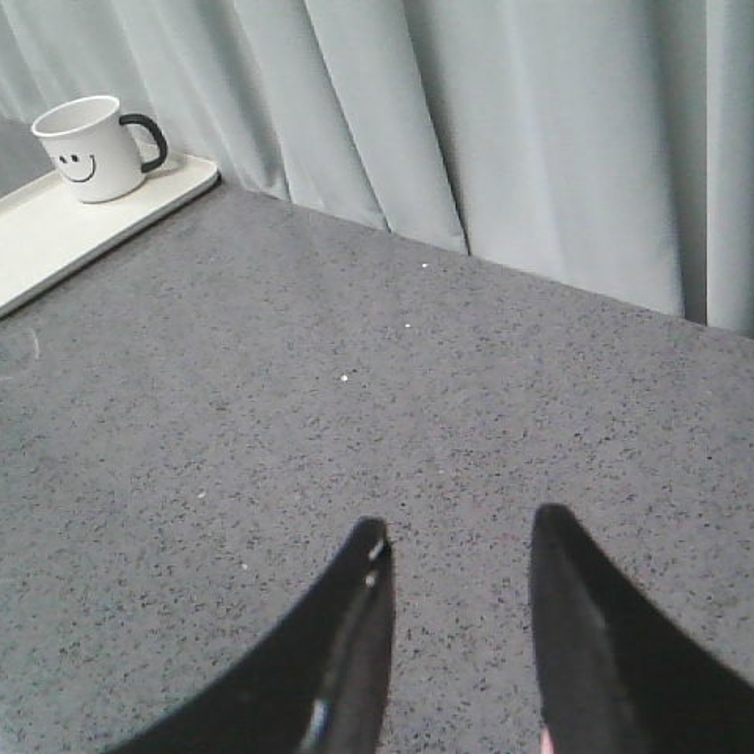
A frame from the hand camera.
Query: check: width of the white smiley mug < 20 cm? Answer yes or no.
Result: yes
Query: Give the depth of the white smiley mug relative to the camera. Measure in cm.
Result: Estimated at 79.9 cm.
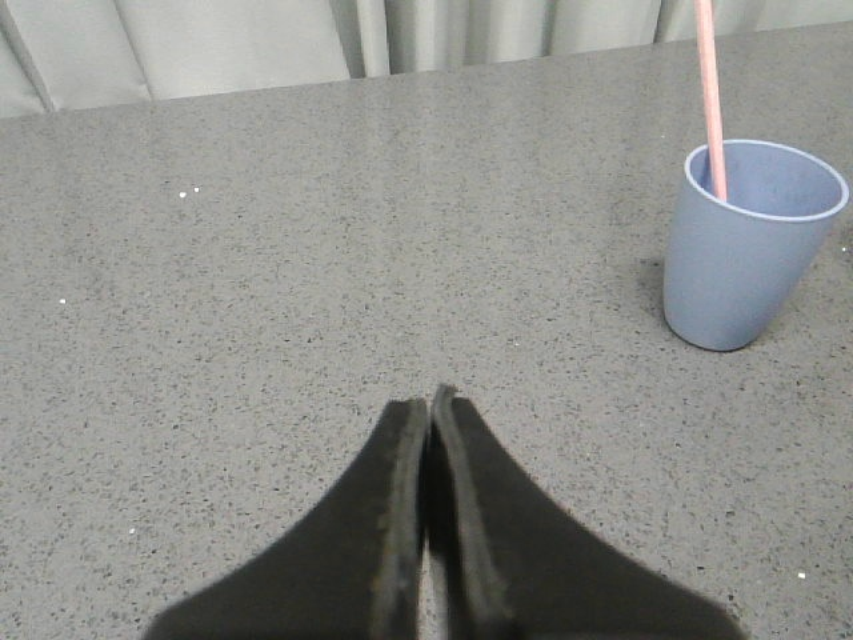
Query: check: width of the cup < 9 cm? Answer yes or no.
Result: yes
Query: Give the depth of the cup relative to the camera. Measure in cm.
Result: Estimated at 32.8 cm.
